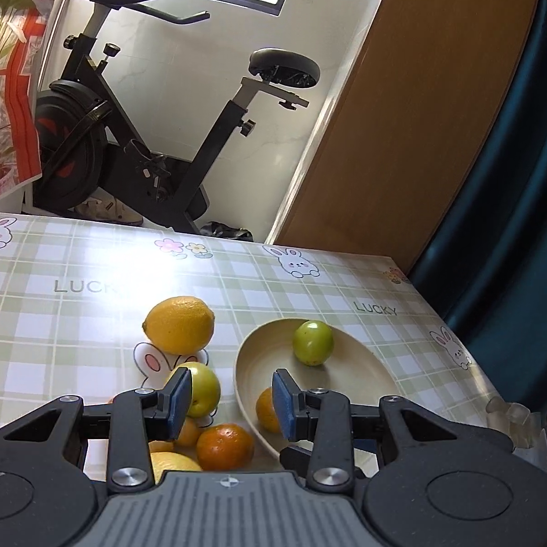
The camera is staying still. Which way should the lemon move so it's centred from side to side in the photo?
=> right
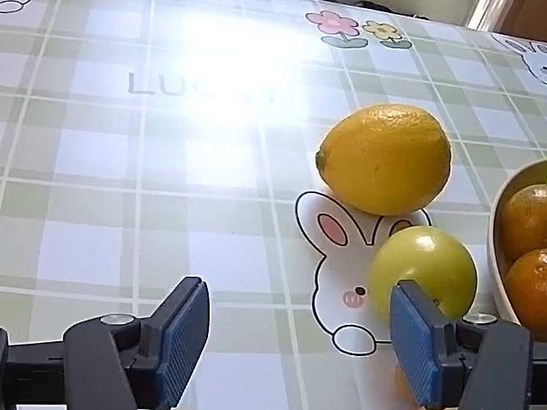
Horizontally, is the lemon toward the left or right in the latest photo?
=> right
